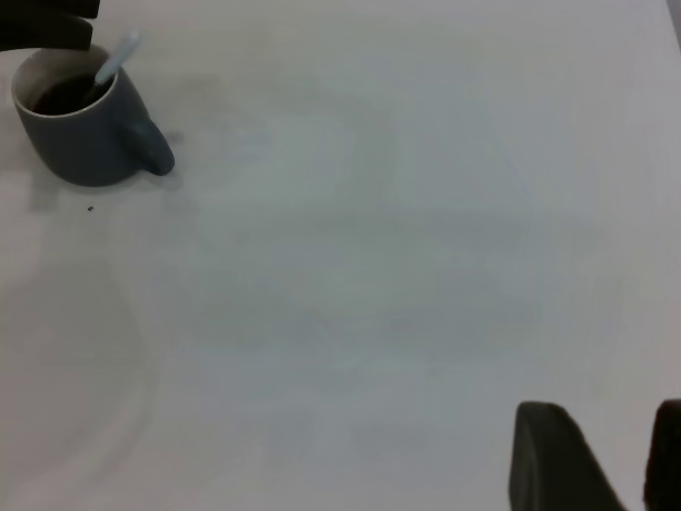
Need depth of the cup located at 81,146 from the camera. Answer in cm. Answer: 53.1
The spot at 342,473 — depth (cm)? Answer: 46.1
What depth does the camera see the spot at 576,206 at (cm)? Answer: 56.8
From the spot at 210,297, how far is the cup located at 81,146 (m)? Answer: 0.155
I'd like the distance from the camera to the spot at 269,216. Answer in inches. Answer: 22.2
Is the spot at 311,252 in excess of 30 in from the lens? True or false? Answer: False.
